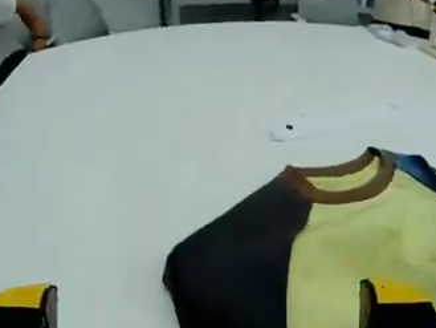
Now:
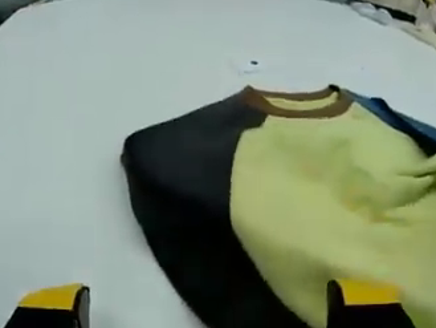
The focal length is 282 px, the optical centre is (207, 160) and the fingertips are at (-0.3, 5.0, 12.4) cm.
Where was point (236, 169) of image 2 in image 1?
[289, 283]
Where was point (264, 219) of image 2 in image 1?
out of view
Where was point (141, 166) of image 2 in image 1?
[188, 293]
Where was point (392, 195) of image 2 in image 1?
out of view
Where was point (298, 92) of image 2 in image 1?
[339, 163]
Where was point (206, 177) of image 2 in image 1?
[258, 295]
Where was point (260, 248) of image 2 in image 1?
out of view
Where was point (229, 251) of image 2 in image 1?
out of view
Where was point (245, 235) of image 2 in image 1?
out of view
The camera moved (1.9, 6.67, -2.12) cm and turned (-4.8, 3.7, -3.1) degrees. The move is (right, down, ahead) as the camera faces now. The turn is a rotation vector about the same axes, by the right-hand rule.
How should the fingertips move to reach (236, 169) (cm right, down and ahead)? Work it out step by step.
Same point in image 1: (289, 283)
Lens distortion: too large to triangulate
Depth by eye ~ 20.8 cm
Right of the camera = (x - centre x) * depth / focal length = (236 - 207) * 20.8 / 282 = 2.1 cm
Down from the camera = (y - centre y) * depth / focal length = (169 - 160) * 20.8 / 282 = 0.7 cm
From the fingertips = (right, down, depth) - fingertips = (2.1, 0.7, 20.8) - (-0.3, 5.0, 12.4) = (2.4, -4.3, 8.4) cm
Between the fingers? no
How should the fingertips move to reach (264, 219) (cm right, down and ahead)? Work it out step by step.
Same point in image 1: out of view, so can't triangulate
Depth by eye ~ 17.2 cm
Right of the camera ~ 3.6 cm
Down from the camera ~ 3.8 cm
From the fingertips = (right, down, depth) - fingertips = (3.6, 3.8, 17.2) - (-0.3, 5.0, 12.4) = (3.9, -1.2, 4.8) cm
Between the fingers? no
